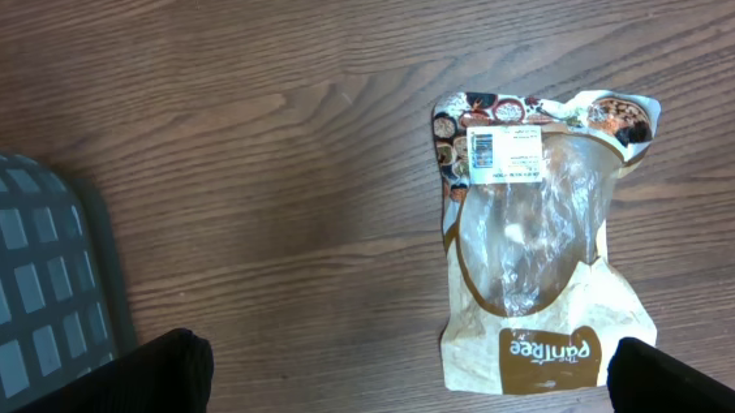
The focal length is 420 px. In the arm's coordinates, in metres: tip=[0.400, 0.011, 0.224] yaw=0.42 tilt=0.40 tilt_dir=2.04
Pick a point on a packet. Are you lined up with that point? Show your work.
Packet: at (536, 154)
Going straight down, the gripper lands at: (409, 233)
Error right in the picture ≈ 0.083 m
Error up in the picture ≈ 0.059 m
Picture right, in the arm's axes = (cos(yaw), sin(yaw)) = (cos(0.42), sin(0.42)) = (0.913, 0.408)
Picture up, in the arm's axes = (-sin(yaw), cos(yaw)) = (-0.408, 0.913)
Move = error right * picture right + error up * picture up = 0.083 * (0.913, 0.408) + 0.059 * (-0.408, 0.913) = (0.052, 0.088) m
Target = tip + move = (0.400, 0.011) + (0.052, 0.088) = (0.452, 0.099) m
Distance to move = sqrt(0.052^2 + 0.088^2) = 0.102 m
Lined up (within 0.02 m)? 0.102 >= 0.02, so no
